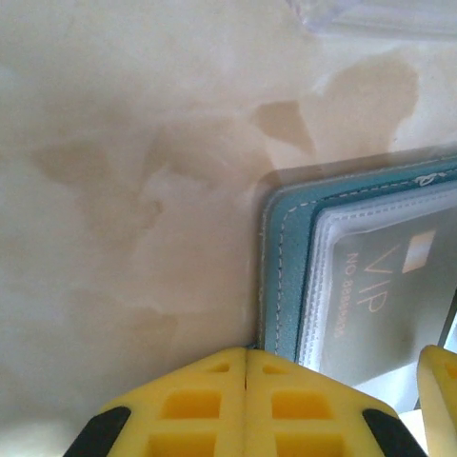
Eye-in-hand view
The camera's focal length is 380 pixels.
Find the left/right offset of the card seen at column 392, row 286 relative to the tips of the gripper. (Unit: inches) Use signs: + is right.

1.5

Quick check: fingertips to the card seen at column 392, row 286, along the approach axis, how far in inches?

0.5

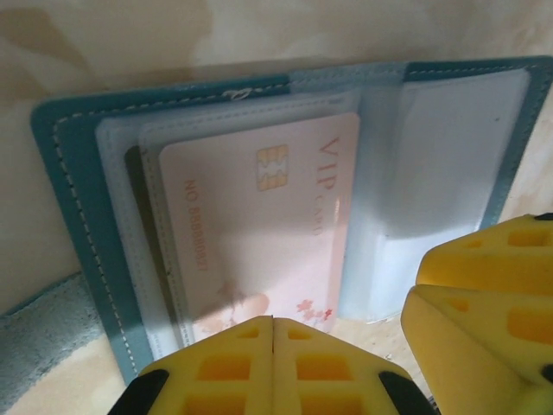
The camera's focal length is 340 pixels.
Find the left/right offset of the card holder seen at column 78, row 173 relative to the tips of the gripper. (Unit: inches) Positive means right.

-1.6

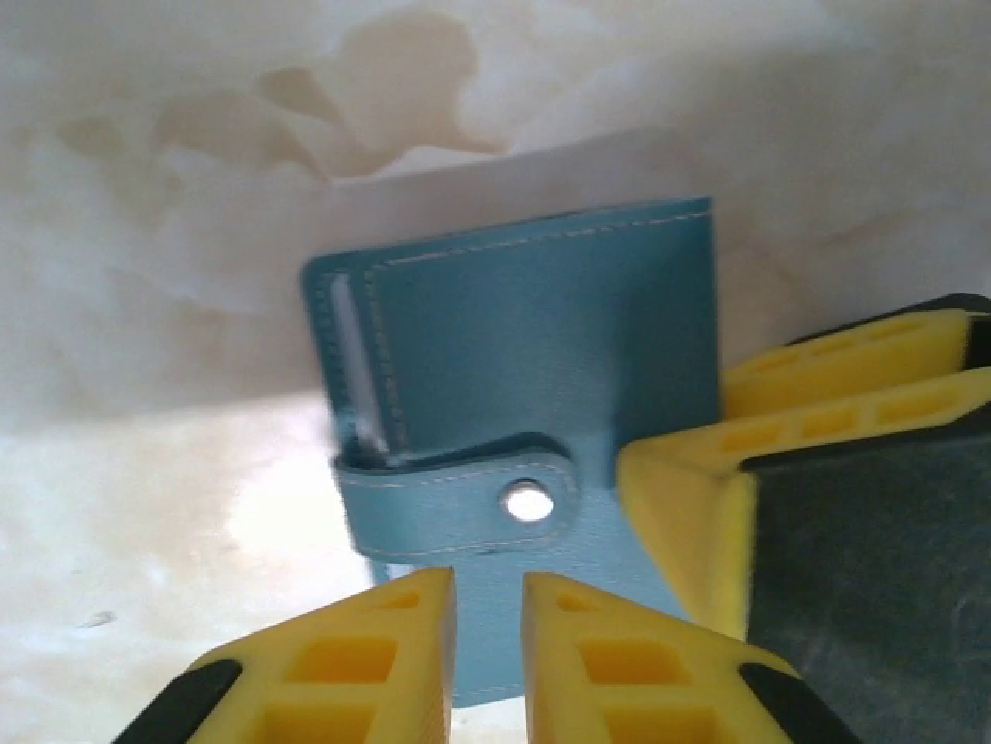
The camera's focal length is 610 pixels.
Find the left/right offset of the card holder seen at column 527, row 357 relative to the tips of the gripper. (Unit: inches) Positive means right.

0.3

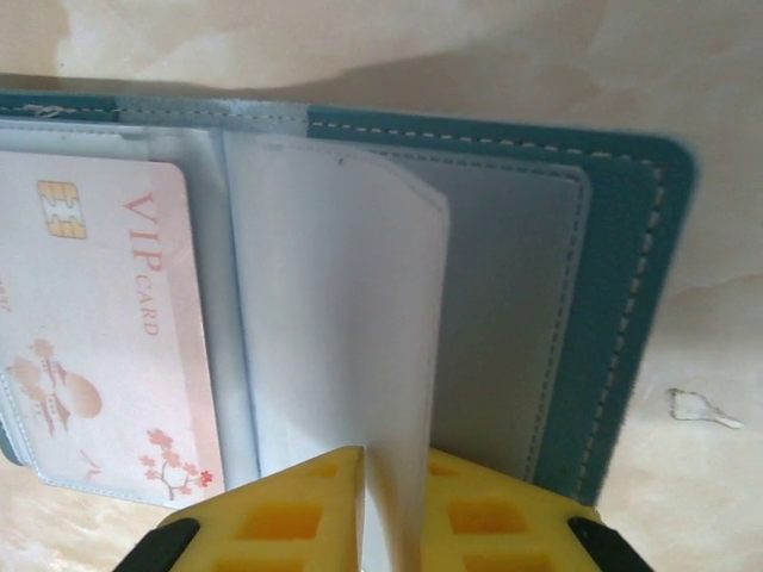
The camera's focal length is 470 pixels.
Find the left/right offset of the plain white card seen at column 345, row 310 relative to the tips of the gripper. (Unit: inches) Count right as positive.

-0.3

